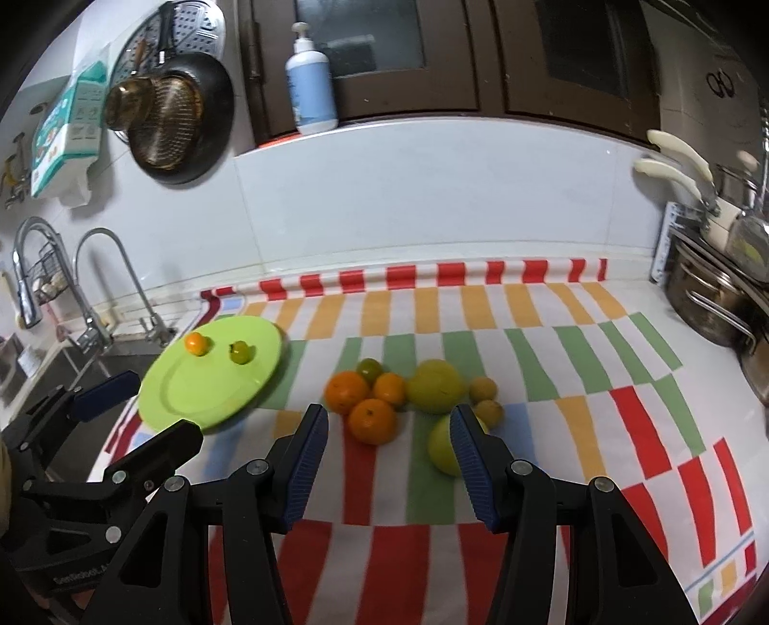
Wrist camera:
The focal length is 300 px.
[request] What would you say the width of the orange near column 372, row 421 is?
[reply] It measures about 4 centimeters.
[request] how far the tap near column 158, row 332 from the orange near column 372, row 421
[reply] Around 46 centimeters, point to point.
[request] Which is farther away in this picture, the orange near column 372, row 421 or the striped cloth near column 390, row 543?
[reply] The orange is further away.
